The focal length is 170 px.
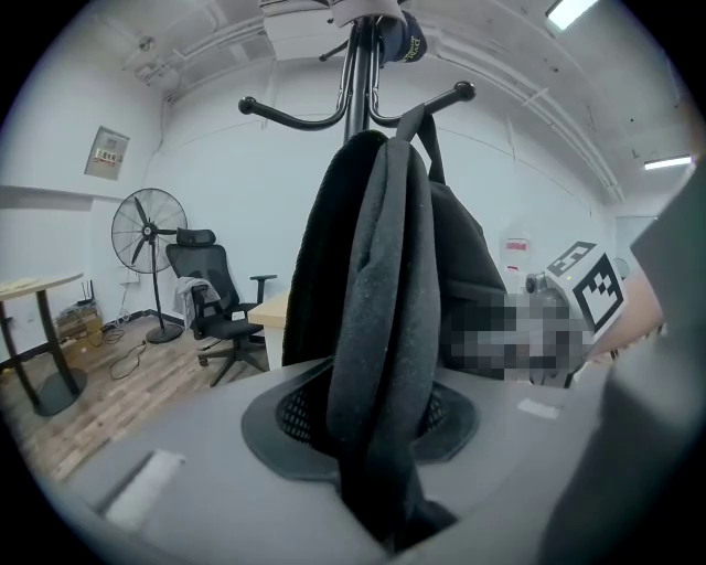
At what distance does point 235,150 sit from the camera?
1105 mm

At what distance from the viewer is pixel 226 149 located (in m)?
1.096

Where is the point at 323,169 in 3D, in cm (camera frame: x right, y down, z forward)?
(-24.3, -86.0, 116.5)

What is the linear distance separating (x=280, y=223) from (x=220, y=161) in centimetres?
95.4

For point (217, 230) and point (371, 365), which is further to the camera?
point (217, 230)

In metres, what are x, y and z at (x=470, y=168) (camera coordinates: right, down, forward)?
(1.045, -0.995, 1.160)

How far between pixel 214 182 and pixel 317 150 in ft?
3.288

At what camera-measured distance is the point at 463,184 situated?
1187 mm

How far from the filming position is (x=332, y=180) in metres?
0.085

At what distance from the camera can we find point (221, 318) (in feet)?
3.054

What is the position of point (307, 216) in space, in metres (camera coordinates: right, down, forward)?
(-0.367, -0.477, 1.221)

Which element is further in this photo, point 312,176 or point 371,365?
point 312,176

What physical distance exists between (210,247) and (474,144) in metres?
2.559

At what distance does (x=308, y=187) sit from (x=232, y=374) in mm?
1497

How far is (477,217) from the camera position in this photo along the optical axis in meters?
1.231

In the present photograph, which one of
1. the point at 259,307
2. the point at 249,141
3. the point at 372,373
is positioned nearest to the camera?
the point at 372,373

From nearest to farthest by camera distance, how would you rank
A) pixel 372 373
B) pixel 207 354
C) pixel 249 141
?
pixel 372 373, pixel 207 354, pixel 249 141

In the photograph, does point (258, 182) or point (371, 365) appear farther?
point (258, 182)

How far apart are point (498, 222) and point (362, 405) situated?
6.130 feet

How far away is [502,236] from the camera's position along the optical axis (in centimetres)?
123.0

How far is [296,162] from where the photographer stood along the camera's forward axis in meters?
1.150

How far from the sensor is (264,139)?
3.617 feet
